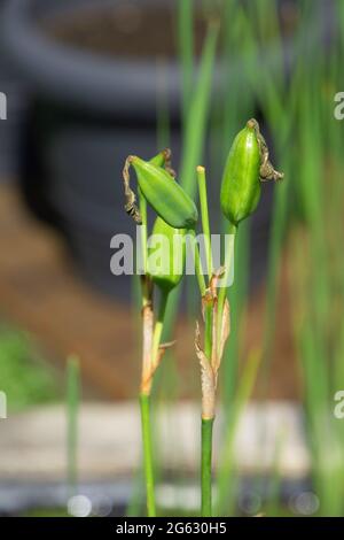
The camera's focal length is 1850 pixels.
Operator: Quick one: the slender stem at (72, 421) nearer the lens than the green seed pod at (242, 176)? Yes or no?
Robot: no
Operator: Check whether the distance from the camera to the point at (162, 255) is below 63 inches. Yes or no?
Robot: yes
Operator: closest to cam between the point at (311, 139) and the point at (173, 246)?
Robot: point at (173, 246)
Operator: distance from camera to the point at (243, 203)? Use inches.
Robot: 26.9
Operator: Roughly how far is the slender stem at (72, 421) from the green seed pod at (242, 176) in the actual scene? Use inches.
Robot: 10.7
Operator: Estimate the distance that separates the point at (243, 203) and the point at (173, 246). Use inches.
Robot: 1.4
